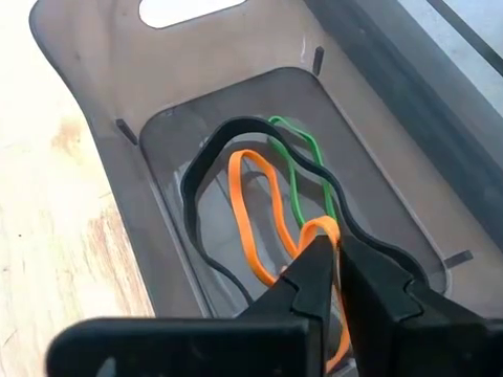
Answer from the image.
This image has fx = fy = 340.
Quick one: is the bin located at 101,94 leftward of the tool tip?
Yes

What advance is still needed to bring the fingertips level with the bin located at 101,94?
Around 70 mm forward.

